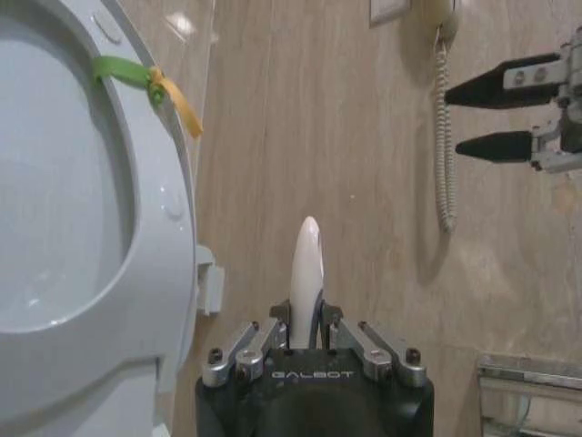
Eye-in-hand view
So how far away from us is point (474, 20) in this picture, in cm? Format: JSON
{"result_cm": 58.2}
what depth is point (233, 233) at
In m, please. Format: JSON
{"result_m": 0.816}
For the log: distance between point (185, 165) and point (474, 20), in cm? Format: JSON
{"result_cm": 59.1}
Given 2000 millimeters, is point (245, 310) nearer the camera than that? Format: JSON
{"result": true}
